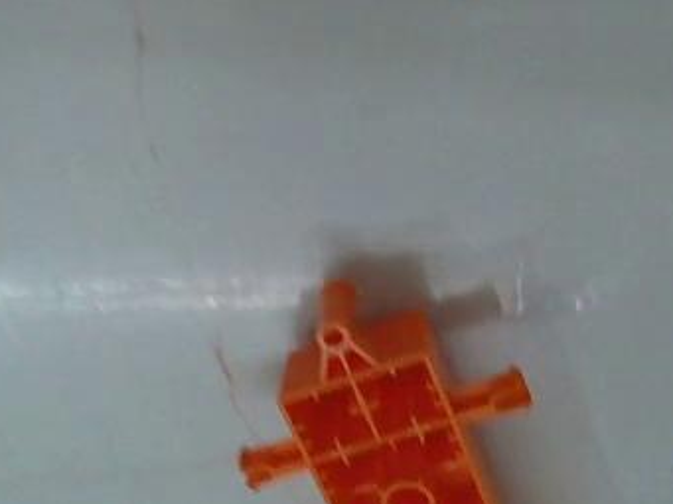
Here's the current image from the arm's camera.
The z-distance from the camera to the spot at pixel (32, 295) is 17.6 centimetres.
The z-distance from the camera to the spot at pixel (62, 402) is 18.6 centimetres.
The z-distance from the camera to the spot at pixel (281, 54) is 15.2 centimetres.
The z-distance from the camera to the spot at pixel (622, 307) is 16.9 centimetres.
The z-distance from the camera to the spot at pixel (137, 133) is 16.0 centimetres.
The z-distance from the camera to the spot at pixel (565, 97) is 15.3 centimetres.
